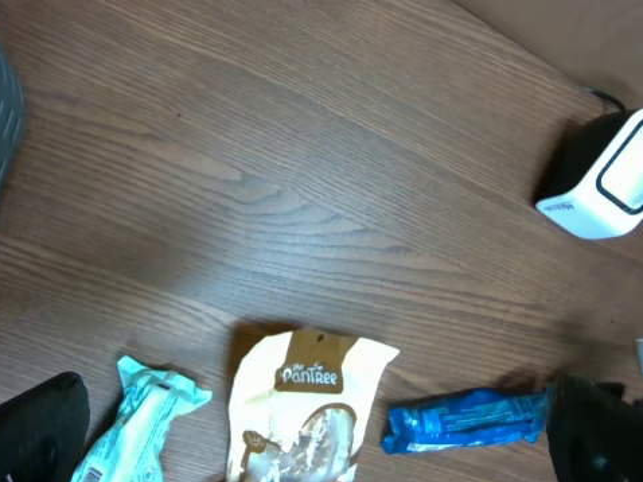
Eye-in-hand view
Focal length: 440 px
Splitting the photo into two halves along a vertical line through the gripper, is the green packet at pixel column 164, row 396 found in the left or right part? Answer in JSON.
Answer:
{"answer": "left"}
Which direction word would mislead someone about where the blue packet at pixel column 484, row 418 is relative to the green packet at pixel column 164, row 396, left or right? Answer in JSON.
Answer:
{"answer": "left"}
